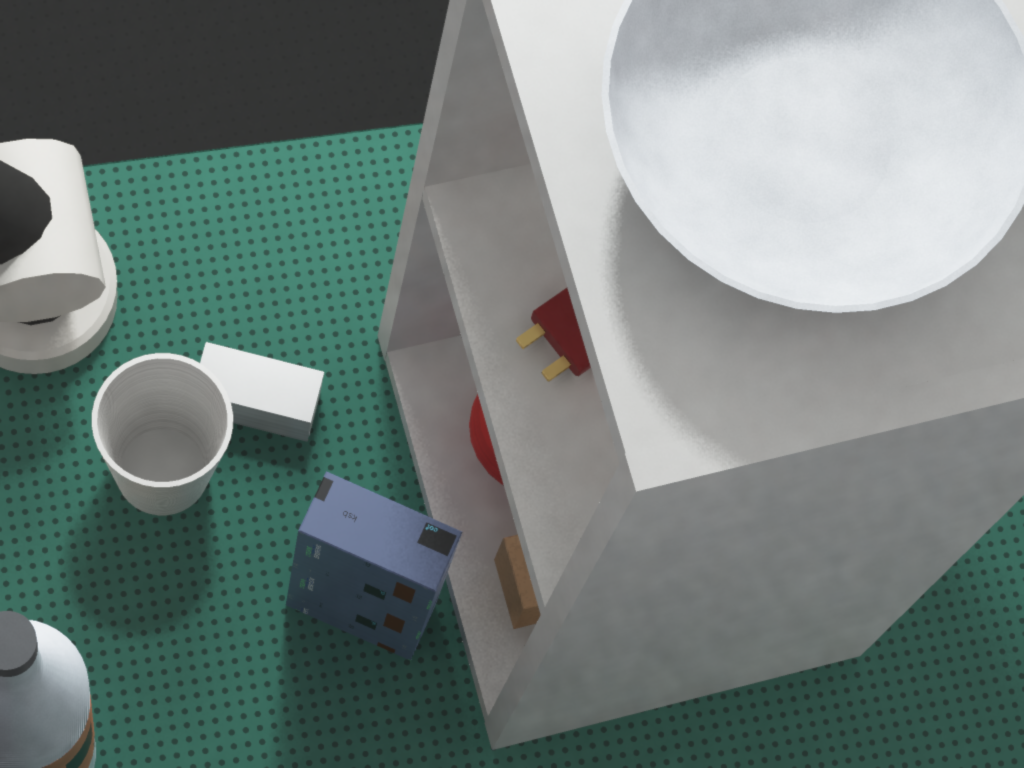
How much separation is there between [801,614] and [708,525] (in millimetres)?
302

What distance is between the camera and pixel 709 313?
50.25 inches

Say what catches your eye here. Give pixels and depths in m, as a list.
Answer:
- plug (559, 335): 1.547 m
- cup (162, 430): 1.824 m

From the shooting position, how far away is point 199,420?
1.791 metres

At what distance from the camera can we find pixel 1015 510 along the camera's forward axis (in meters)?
1.875

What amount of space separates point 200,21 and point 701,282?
1380 millimetres

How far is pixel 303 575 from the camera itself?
1721mm

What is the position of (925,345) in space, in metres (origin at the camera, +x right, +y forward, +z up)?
(0.179, 1.283, 0.017)

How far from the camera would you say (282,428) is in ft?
5.980

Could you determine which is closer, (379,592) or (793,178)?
(793,178)

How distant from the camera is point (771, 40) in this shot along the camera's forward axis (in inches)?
51.74

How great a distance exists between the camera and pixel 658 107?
4.228 ft

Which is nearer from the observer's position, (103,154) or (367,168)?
(367,168)

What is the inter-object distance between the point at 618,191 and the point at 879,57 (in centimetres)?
13.5

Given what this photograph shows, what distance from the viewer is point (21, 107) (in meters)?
2.543

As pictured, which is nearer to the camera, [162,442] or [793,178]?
[793,178]

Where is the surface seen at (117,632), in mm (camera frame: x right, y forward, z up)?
(-238, 1787, -150)

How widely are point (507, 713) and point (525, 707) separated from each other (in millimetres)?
27
